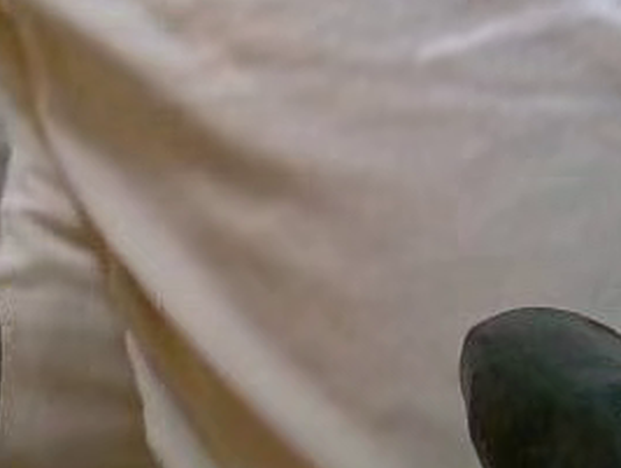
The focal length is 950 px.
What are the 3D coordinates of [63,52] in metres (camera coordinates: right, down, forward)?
(-0.070, -0.052, 0.264)

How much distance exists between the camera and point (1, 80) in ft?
1.054

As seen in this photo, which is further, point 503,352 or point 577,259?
point 577,259

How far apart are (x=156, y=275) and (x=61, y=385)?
73 mm

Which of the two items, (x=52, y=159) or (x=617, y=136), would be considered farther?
(x=52, y=159)

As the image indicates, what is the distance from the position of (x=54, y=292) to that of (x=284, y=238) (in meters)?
0.106

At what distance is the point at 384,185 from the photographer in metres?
0.219

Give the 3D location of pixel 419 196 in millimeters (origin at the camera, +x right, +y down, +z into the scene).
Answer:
(24, -8, 217)

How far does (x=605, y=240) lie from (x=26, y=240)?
0.579 ft

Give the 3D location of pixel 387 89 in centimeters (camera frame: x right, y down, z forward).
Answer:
(1.7, -3.3, 22.6)

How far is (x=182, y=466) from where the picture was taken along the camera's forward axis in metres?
0.248

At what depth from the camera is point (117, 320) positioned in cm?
29.2

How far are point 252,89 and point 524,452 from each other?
152 mm

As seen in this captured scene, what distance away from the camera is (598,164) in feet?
0.729

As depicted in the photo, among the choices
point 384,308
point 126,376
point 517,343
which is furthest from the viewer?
point 126,376

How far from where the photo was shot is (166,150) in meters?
0.240

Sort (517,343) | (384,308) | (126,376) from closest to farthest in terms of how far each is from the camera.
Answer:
1. (517,343)
2. (384,308)
3. (126,376)

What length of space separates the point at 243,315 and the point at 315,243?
25mm

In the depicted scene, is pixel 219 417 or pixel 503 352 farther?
pixel 219 417

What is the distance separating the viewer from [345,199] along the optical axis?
8.61 inches

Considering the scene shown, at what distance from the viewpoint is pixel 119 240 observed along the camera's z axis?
0.834 ft

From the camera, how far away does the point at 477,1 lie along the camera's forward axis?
23.7cm
